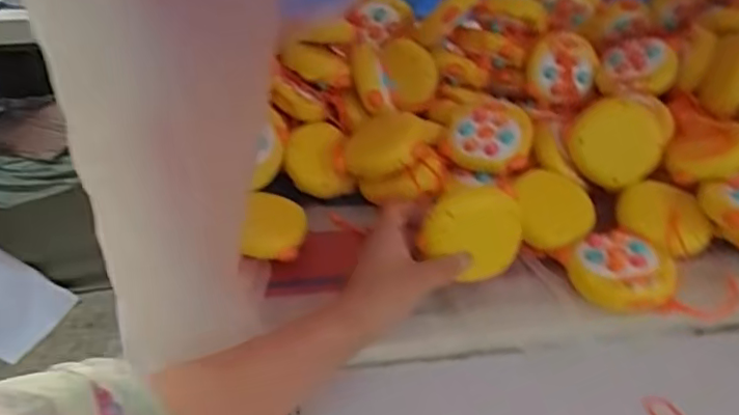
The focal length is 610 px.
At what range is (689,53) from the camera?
71.0 centimetres

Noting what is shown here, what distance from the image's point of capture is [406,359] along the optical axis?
1.693 feet

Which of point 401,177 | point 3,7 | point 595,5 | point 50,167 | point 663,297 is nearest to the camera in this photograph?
point 663,297

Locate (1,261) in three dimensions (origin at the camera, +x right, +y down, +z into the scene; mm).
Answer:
(-877, 130, 1466)

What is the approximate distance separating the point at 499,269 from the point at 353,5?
363mm

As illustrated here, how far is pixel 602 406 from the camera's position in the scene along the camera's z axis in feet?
1.628

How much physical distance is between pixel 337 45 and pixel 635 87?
1.122ft

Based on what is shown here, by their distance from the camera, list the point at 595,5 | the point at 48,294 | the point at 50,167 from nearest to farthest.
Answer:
1. the point at 595,5
2. the point at 50,167
3. the point at 48,294

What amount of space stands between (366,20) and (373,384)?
0.429 meters

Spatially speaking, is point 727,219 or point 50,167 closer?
point 727,219

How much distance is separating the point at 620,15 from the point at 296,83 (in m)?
0.400

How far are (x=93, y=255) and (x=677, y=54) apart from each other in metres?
1.322

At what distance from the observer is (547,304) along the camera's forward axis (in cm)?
53.0

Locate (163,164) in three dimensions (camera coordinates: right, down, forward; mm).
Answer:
(-125, -26, 373)

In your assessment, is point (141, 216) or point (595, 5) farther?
point (595, 5)

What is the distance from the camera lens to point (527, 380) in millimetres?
514

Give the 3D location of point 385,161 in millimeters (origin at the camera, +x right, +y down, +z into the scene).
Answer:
(16, -46, 612)

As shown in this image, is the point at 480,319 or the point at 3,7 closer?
the point at 480,319

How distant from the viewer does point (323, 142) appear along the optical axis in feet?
2.192

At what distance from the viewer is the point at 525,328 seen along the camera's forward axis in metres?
0.523

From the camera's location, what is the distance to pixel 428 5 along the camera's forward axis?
2.473 feet

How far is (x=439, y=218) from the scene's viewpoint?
49.3 cm

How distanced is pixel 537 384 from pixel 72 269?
4.340 ft
